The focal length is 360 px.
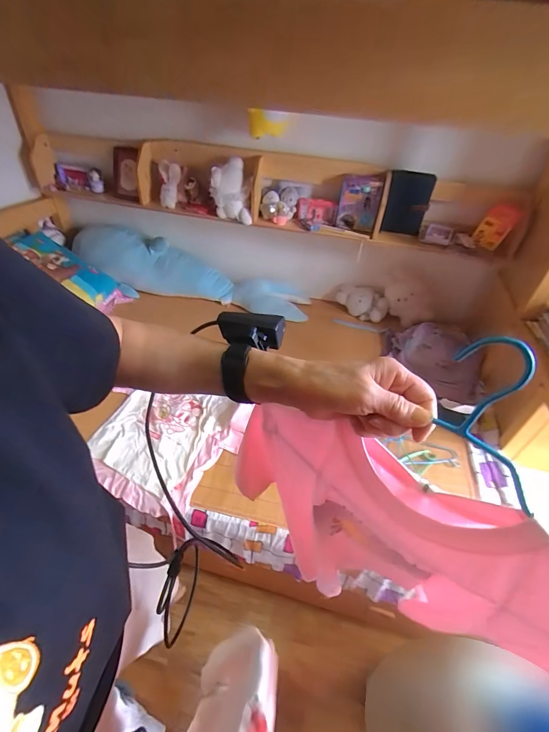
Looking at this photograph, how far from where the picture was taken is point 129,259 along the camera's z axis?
178.1 cm

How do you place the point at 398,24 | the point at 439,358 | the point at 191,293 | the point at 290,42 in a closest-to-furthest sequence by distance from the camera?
the point at 398,24 → the point at 290,42 → the point at 439,358 → the point at 191,293

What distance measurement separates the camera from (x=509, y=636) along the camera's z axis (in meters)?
0.370

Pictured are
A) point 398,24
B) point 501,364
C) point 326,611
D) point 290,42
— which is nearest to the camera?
point 398,24

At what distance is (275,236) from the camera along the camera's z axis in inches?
63.36

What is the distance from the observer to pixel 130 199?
1.663 m

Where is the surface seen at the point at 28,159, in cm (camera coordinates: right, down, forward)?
(-117.5, -98.0, 167.8)

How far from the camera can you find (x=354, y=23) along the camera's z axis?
499 mm

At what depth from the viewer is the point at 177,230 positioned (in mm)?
1665

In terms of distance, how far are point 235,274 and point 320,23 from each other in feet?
4.217

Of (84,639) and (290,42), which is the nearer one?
(84,639)

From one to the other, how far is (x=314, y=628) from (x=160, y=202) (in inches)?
69.10

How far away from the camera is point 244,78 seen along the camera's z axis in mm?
751

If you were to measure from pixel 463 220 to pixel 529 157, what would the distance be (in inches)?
17.24

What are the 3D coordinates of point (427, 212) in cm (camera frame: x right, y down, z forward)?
(69.2, -69.8, 166.4)

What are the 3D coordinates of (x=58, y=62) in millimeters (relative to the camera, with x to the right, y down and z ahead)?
(-325, -456, 533)

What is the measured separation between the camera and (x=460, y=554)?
13.28 inches

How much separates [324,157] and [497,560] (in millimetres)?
1503

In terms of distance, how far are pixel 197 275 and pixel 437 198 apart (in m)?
1.119

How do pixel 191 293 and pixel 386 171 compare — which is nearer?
pixel 386 171

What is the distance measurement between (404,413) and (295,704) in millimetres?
1148

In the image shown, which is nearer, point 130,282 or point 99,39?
point 99,39

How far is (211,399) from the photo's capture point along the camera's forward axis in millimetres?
1270
